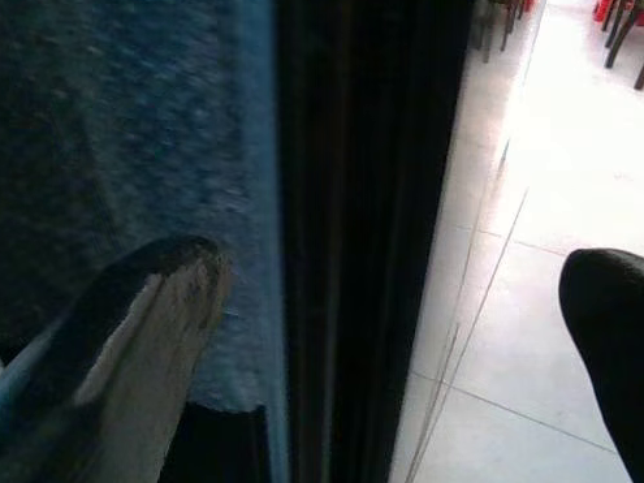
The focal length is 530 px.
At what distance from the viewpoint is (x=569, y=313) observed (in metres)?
0.099

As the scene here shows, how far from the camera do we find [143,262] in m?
0.076

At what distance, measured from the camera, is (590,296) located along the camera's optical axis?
3.58 inches

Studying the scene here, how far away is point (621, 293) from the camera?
0.270ft

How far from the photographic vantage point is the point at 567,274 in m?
0.099

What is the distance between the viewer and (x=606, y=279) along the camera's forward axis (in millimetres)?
87

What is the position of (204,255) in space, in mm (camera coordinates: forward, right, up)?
(90, -20, -2)

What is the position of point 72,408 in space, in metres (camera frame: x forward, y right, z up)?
(0.057, -0.027, -0.018)

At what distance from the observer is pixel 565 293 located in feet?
0.329

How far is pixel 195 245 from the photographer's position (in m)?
0.090

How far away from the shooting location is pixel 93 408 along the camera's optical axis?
0.058 metres

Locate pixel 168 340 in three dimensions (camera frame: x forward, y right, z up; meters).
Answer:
(0.075, -0.021, -0.014)
